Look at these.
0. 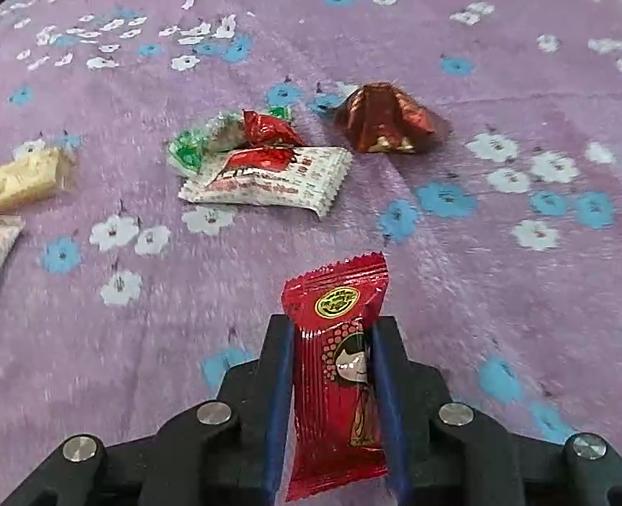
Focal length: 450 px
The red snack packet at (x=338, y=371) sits 113mm from the camera.
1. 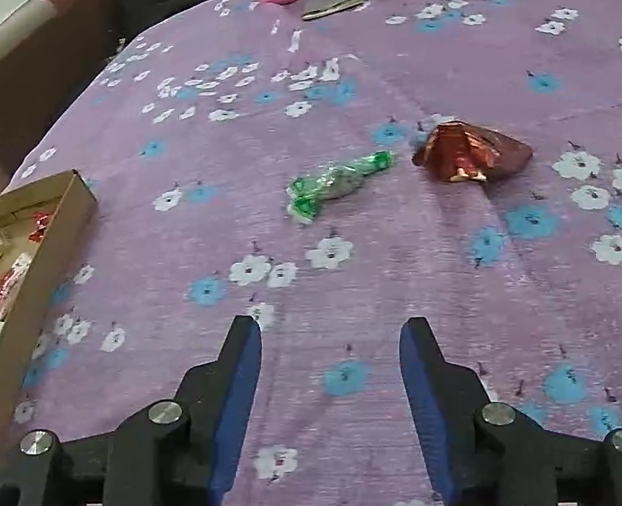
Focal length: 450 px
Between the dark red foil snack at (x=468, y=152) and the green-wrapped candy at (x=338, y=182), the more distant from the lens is the green-wrapped candy.
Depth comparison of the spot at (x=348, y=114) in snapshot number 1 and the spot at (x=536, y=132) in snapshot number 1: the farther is the spot at (x=348, y=114) in snapshot number 1.
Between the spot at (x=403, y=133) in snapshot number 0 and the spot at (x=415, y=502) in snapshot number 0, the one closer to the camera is the spot at (x=415, y=502) in snapshot number 0.
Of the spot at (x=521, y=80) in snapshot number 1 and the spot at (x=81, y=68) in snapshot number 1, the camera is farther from the spot at (x=81, y=68) in snapshot number 1.
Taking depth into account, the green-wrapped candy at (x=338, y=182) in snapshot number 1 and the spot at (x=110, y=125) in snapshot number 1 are 362mm apart.
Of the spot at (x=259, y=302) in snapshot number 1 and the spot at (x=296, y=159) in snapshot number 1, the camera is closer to the spot at (x=259, y=302) in snapshot number 1.
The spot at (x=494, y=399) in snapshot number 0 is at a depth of 132mm.
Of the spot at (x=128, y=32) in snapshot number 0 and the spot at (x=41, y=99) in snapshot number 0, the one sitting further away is the spot at (x=128, y=32) in snapshot number 0.
